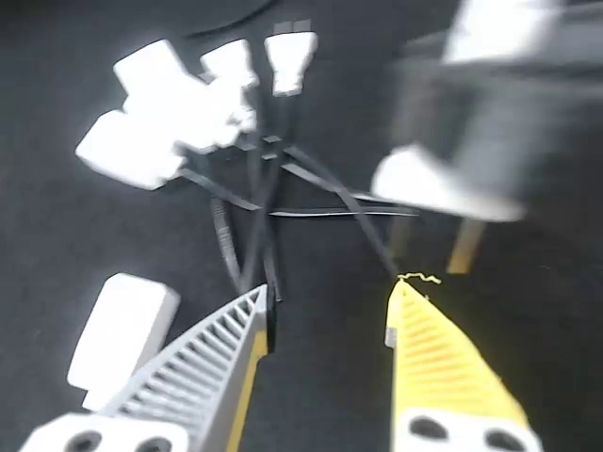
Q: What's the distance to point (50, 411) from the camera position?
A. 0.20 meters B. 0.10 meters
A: A.
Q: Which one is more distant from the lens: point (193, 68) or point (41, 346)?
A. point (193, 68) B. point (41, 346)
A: A.
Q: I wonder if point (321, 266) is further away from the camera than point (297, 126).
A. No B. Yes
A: A.
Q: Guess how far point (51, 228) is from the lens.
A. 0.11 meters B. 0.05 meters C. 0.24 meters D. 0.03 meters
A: C.
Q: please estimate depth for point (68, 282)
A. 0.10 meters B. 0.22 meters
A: B.
